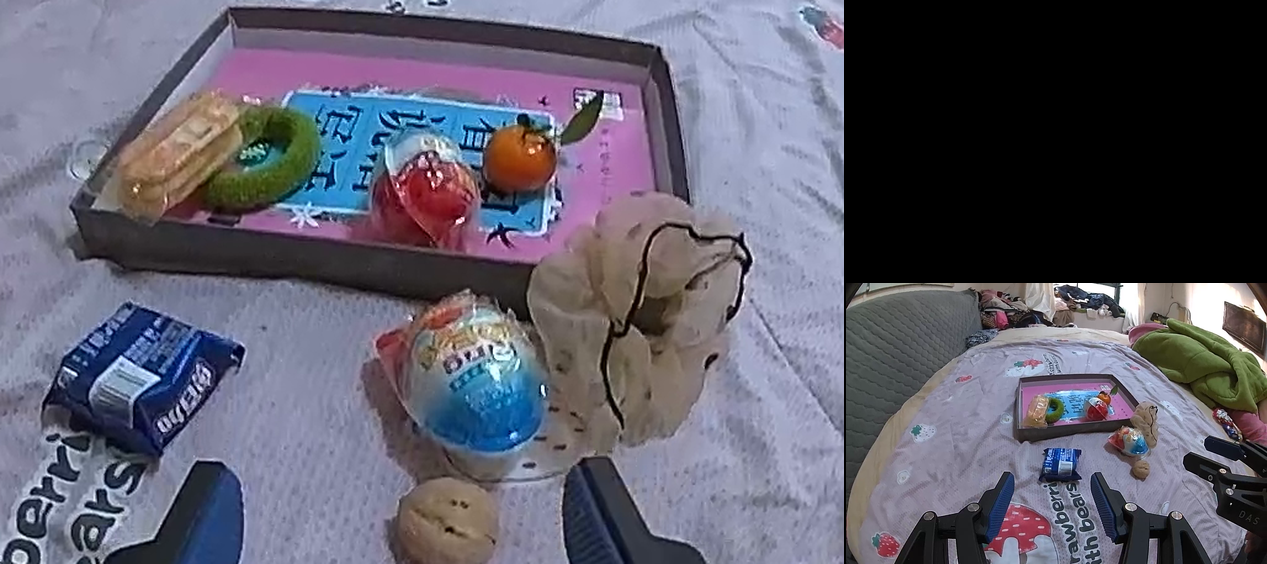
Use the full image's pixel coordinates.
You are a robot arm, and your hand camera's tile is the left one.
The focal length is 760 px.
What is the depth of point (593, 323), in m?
0.27
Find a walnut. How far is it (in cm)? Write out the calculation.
Pixel: (445, 526)
Endpoints: (396, 512), (495, 550)
Size in the image = sqrt((495 - 396)^2 + (550 - 512)^2) = 106 px
Real size: about 3.5 cm
Distance = focal length * real size / size in the image = 760 * 3.5 / 106 = 25.1 cm
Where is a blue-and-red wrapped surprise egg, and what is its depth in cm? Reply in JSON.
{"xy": [477, 388], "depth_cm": 25.1}
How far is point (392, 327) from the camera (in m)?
0.33
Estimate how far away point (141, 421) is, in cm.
27.3
